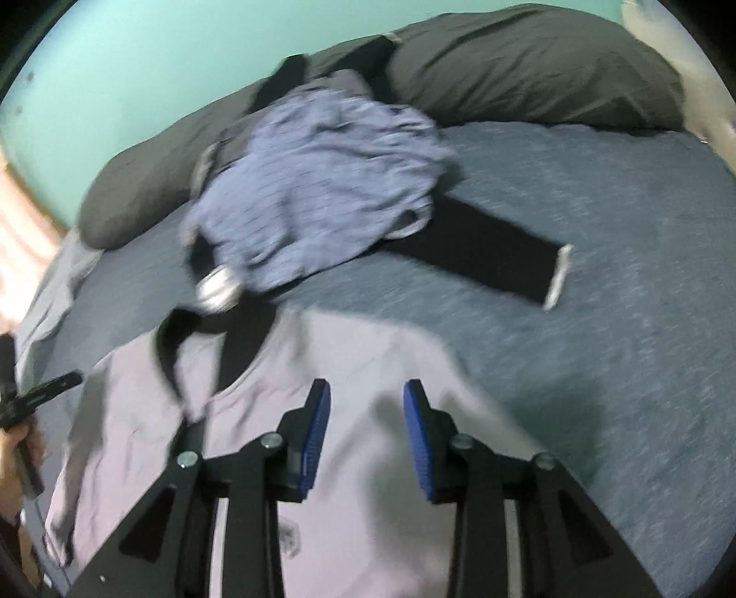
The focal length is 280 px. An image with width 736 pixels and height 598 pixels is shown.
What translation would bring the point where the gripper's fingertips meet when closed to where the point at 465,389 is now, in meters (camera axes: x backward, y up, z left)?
(-0.023, -0.006, -0.056)

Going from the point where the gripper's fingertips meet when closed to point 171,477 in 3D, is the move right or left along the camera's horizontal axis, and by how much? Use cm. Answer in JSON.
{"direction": "left", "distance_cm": 5.5}

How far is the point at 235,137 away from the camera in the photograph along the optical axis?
1.134ft

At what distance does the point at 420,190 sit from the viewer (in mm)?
275

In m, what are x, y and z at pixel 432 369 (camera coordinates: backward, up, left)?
(-0.167, -0.032, -0.040)

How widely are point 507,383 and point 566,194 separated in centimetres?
24.4

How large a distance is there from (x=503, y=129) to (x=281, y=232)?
392 millimetres

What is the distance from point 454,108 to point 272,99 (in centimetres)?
31.9

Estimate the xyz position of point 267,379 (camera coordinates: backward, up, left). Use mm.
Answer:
(-203, -48, 75)

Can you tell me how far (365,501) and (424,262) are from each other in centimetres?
20.1

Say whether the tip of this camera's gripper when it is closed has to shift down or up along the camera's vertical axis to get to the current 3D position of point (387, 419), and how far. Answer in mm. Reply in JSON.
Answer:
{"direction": "down", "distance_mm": 25}

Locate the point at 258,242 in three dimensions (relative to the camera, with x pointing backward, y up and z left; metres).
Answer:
(-0.296, 0.083, 0.121)

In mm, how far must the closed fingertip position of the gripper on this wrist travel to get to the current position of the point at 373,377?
51

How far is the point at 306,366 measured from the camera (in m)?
0.207

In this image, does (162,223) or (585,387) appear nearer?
(585,387)

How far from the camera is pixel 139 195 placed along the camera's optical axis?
19.40 inches

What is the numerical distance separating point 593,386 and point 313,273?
0.277m

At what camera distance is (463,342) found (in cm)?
20.4

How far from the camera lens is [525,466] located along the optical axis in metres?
0.065

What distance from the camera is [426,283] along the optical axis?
0.242 meters

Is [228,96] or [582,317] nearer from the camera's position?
[582,317]

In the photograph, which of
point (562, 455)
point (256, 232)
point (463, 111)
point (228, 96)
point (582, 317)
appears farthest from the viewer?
point (228, 96)

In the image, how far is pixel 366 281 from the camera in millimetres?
266

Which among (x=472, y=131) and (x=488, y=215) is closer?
(x=488, y=215)

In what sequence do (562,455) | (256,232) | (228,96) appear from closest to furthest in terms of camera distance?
(562,455)
(256,232)
(228,96)

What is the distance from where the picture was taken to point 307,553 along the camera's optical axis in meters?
0.120

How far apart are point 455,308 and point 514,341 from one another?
0.055 meters
